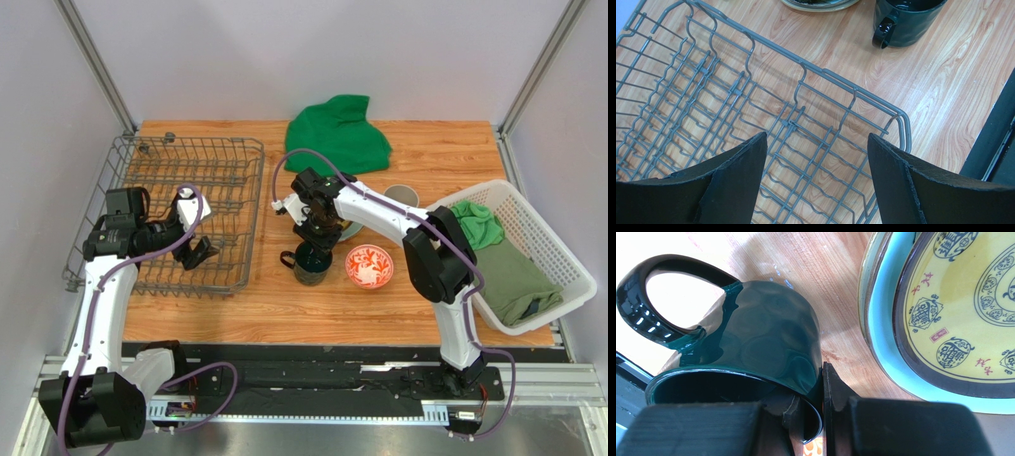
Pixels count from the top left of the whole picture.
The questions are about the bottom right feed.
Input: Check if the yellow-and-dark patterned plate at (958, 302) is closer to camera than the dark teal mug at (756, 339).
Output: No
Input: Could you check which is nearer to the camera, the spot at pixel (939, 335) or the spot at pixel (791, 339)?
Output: Looks like the spot at pixel (791, 339).
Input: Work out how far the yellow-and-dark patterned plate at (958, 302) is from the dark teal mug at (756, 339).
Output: About 11.6 cm apart.
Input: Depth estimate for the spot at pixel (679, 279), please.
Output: Looks like 15.7 cm.
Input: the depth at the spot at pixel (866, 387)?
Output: Close to 20.9 cm.
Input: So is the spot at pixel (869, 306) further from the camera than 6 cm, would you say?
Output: Yes
